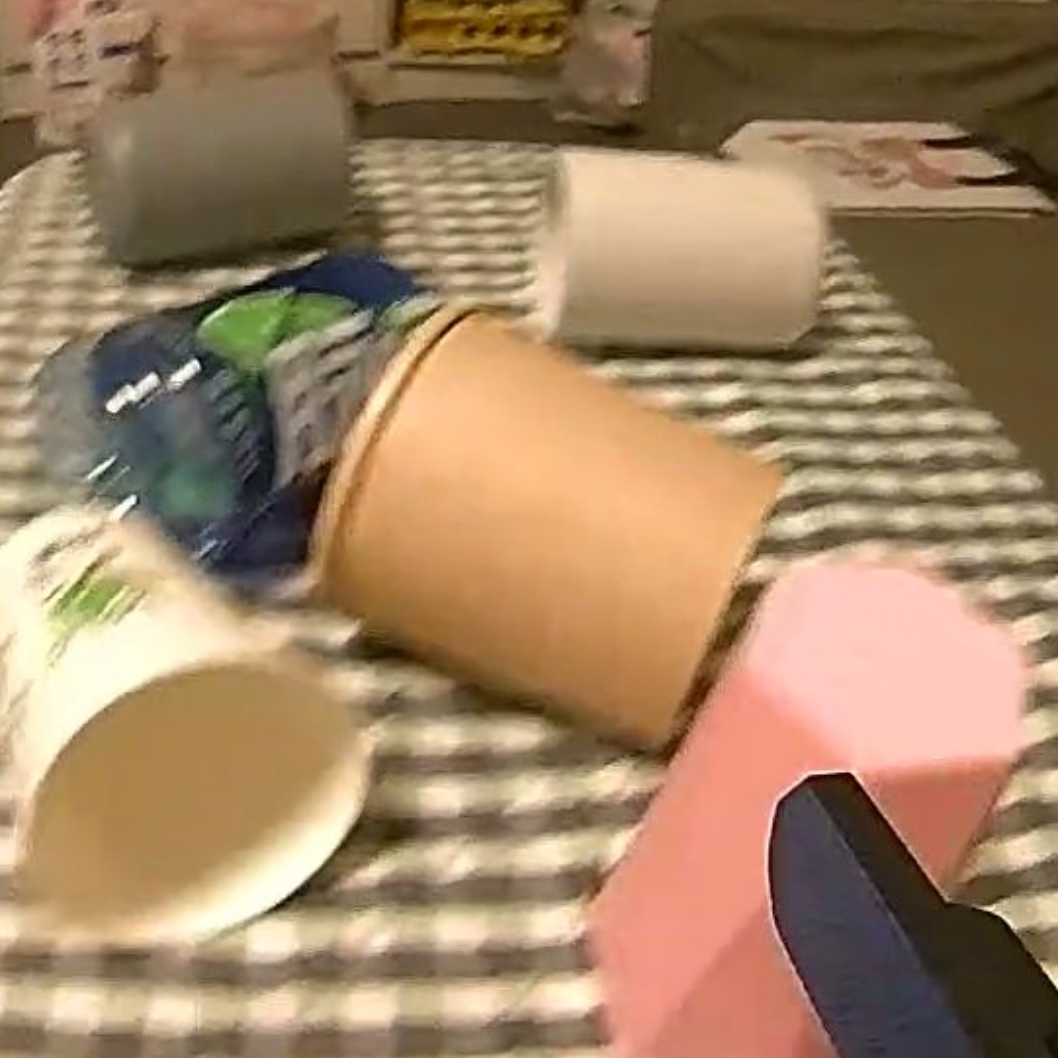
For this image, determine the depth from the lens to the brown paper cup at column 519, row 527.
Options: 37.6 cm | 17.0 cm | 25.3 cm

25.3 cm

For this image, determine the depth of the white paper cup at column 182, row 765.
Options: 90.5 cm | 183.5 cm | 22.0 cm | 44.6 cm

22.0 cm

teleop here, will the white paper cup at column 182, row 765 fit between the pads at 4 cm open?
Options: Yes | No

No

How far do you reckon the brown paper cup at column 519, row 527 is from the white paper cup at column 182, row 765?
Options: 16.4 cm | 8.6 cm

8.6 cm

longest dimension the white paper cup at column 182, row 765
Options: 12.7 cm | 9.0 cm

9.0 cm

